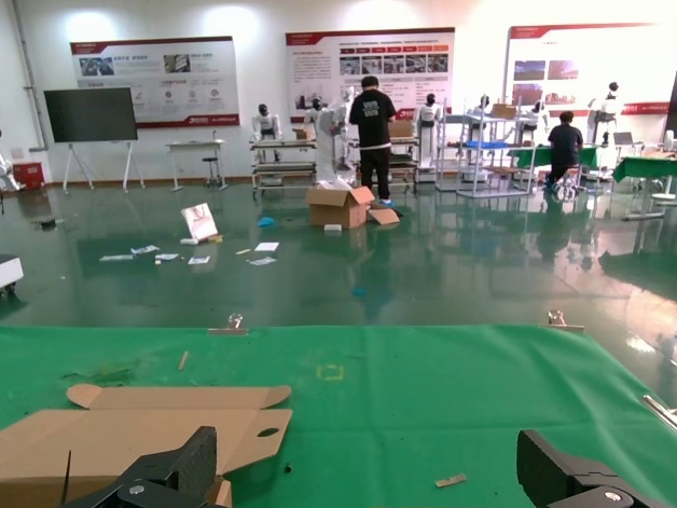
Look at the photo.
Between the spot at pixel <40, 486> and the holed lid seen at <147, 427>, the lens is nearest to the spot at pixel <40, 486>.
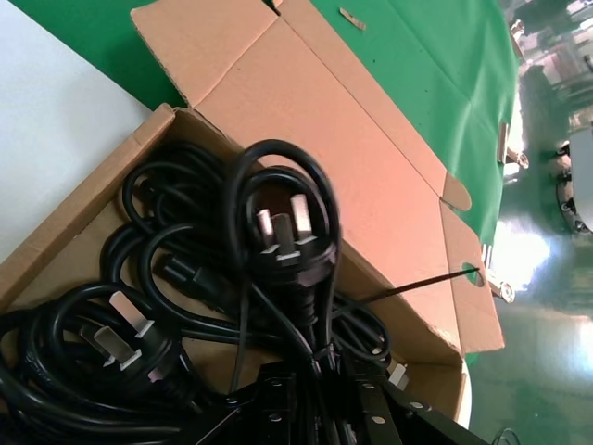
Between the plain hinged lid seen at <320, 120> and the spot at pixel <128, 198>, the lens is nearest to the spot at pixel <128, 198>.
